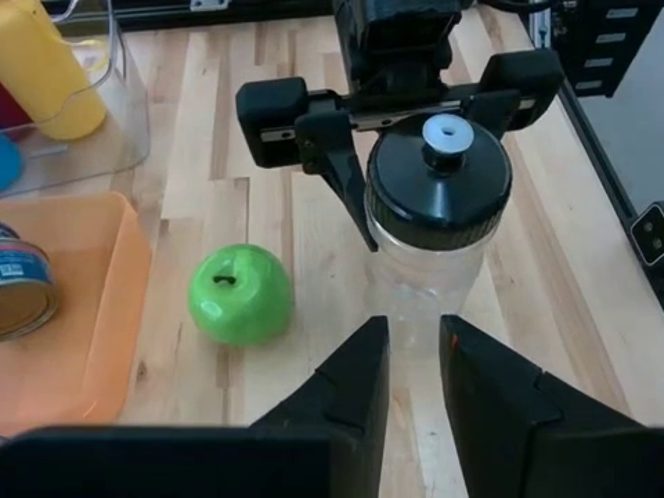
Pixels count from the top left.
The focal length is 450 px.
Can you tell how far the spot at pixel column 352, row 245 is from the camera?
43 cm.
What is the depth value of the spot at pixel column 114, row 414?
35 cm.
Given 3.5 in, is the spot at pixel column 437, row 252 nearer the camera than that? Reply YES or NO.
NO.
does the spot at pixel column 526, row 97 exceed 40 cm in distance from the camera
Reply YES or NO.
NO.
